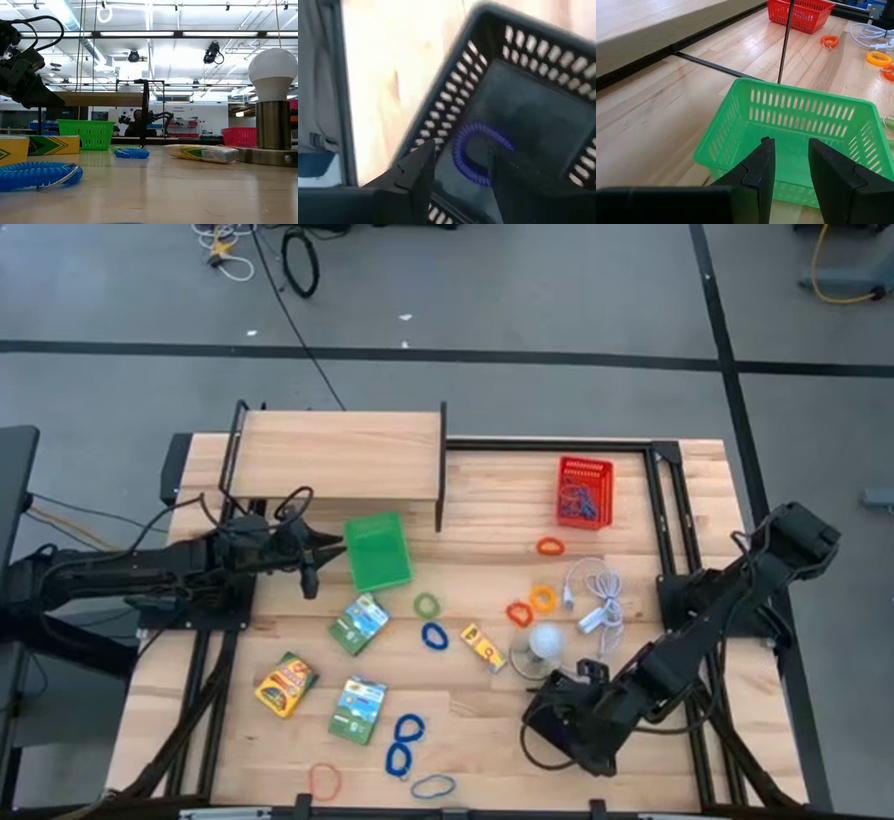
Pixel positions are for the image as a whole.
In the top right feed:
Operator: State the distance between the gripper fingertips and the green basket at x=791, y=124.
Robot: It's 5.4 in.
